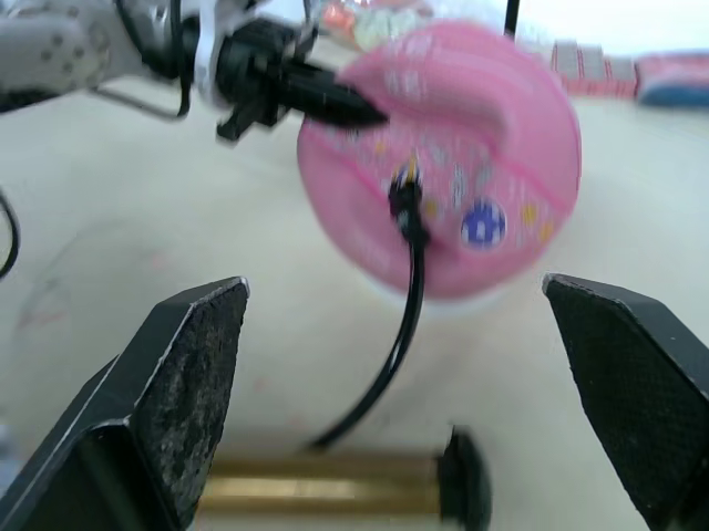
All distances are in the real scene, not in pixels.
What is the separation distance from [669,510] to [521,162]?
6.83 inches

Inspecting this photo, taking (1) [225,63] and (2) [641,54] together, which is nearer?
(1) [225,63]

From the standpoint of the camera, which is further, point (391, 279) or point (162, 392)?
point (391, 279)

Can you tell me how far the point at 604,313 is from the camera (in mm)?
79

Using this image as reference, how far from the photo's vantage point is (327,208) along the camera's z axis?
0.28 metres

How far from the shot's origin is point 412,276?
0.751 ft

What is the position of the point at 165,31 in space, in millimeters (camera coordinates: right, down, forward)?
(-117, -140, 265)

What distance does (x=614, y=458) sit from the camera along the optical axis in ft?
0.25

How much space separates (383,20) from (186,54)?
0.47 metres

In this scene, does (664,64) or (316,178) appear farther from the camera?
(664,64)

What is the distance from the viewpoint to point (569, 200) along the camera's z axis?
0.769 feet

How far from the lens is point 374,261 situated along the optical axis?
262mm

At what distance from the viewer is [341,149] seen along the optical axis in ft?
0.91

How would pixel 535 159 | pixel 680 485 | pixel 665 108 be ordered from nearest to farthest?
pixel 680 485 < pixel 535 159 < pixel 665 108

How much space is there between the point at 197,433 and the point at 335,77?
0.811ft

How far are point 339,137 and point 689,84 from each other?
1.397 ft

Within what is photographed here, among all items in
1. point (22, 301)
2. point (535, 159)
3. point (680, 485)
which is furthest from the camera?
point (22, 301)

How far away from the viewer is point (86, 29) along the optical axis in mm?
256

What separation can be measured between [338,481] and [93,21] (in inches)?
11.52

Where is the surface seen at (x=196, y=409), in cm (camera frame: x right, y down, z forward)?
(-2.6, 2.5, 7.1)

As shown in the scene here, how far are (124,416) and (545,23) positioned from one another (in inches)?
30.44

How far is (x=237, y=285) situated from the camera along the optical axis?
0.312 feet

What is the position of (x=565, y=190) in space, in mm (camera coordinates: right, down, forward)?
(112, -36, 229)
